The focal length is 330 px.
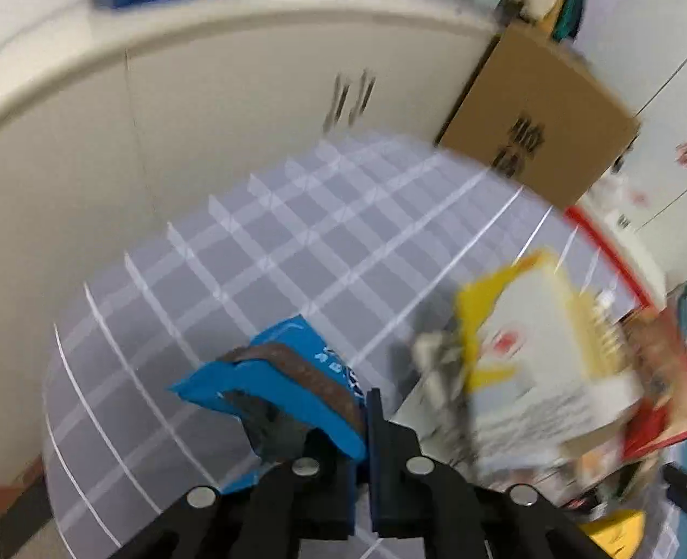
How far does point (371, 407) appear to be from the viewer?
0.335ft

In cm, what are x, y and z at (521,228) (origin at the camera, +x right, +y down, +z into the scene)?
(16.3, -5.0, 27.5)

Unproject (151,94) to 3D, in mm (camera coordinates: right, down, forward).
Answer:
(-219, -217, 291)

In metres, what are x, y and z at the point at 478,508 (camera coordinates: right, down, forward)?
(0.030, 0.050, 0.056)

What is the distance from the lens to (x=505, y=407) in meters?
0.12

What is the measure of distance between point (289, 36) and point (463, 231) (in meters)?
0.36

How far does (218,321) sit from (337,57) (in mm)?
482

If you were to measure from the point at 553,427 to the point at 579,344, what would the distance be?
0.113 ft

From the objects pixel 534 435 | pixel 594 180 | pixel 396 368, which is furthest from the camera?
pixel 594 180

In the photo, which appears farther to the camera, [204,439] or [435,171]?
[435,171]

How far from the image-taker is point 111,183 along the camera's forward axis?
1.099 feet

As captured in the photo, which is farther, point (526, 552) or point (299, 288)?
point (299, 288)

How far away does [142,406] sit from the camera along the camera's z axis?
13.7cm

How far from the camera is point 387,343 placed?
0.613 ft

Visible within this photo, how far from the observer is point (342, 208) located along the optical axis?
23.1cm

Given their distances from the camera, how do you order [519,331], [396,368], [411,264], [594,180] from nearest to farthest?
[519,331] < [396,368] < [411,264] < [594,180]

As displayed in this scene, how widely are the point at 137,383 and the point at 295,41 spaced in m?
0.45

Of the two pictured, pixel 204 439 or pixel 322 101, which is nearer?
pixel 204 439

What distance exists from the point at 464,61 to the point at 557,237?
69.4 centimetres

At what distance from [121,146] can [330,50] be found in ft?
1.09

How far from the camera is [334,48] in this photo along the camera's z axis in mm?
432

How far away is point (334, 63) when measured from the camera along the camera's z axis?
464 mm

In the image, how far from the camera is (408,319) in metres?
0.20
